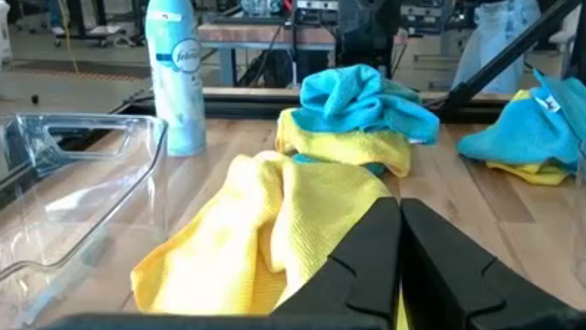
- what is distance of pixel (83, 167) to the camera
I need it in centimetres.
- ~61.8 centimetres.
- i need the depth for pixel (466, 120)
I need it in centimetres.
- ~74.8 centimetres.
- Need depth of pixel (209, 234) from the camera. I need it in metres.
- ~0.321 metres.
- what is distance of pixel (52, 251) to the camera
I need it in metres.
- ~0.449 metres.
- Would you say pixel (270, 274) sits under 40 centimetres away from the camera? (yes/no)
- Yes.
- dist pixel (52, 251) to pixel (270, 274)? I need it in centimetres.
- ~25.7 centimetres.
